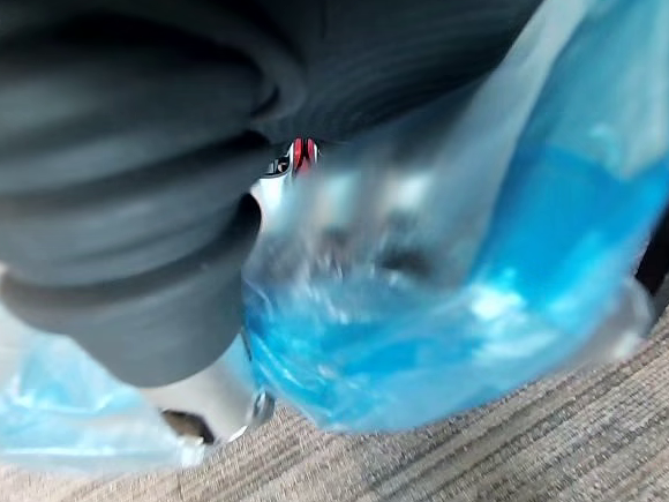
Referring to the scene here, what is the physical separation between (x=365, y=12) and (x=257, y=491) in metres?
0.347

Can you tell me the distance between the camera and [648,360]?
0.298m

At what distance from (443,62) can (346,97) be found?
0.024 metres

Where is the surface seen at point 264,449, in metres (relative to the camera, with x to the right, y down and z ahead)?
(-0.064, 0.180, 0.311)

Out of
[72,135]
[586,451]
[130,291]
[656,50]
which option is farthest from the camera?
[586,451]

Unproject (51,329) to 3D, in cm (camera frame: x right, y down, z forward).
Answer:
(-6.3, 1.8, 7.4)

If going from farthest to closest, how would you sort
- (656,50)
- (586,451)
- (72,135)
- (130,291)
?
(586,451), (656,50), (130,291), (72,135)

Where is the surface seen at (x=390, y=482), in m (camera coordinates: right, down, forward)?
(0.045, 0.188, 0.283)

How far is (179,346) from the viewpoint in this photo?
0.095 metres

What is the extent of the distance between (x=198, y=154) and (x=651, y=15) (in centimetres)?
12.4

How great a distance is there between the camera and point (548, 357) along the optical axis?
122mm

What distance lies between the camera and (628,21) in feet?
0.332

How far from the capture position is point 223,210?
0.236 feet

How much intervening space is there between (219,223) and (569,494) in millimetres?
329

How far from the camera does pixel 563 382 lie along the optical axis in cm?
30.1

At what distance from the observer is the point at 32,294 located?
0.070 metres

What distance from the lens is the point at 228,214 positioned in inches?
2.97

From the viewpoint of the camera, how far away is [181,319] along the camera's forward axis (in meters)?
0.087

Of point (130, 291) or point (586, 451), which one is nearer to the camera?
point (130, 291)

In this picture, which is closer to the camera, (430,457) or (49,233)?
(49,233)

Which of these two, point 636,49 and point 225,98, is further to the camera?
point 636,49

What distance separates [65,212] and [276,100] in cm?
4.1
